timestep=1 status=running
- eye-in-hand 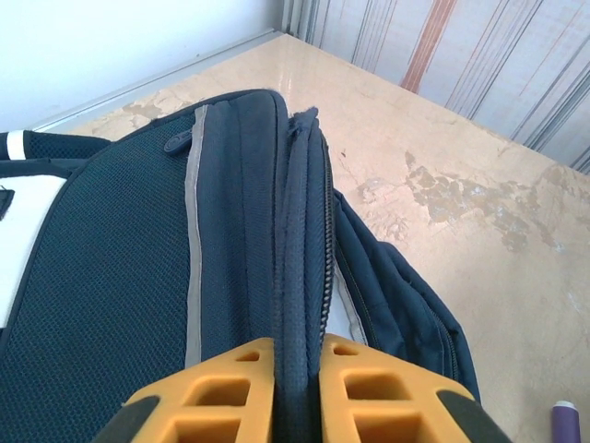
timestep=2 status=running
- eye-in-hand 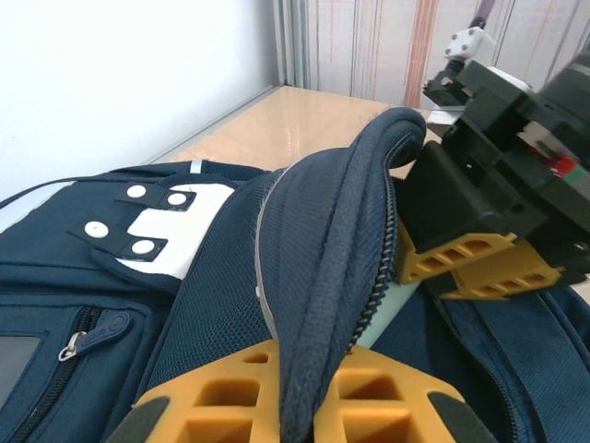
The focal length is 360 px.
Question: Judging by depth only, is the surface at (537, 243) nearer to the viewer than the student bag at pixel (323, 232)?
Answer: No.

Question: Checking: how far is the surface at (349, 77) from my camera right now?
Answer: About 69 centimetres.

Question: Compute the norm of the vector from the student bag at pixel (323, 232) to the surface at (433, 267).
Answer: About 11 centimetres.

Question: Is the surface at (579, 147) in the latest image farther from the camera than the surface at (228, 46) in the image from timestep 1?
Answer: No.

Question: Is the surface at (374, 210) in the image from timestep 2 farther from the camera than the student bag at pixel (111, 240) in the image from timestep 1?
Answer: No.

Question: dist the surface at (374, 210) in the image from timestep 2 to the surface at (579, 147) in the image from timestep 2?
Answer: About 9 centimetres.

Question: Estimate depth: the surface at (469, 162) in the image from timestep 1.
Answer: About 47 centimetres.

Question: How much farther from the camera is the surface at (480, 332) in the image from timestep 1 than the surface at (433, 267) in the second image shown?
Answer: 14 centimetres.

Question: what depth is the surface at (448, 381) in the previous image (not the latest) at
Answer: About 7 centimetres.

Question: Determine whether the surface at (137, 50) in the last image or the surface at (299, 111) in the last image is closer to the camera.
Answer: The surface at (137, 50) in the last image.

